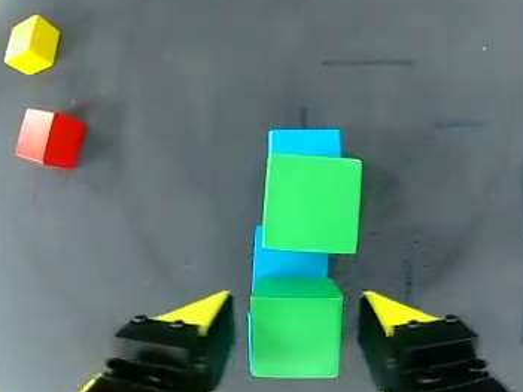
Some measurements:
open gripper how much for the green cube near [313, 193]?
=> 3.0 cm
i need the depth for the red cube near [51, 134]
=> 12.7 cm
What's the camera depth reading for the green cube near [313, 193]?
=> 9.6 cm
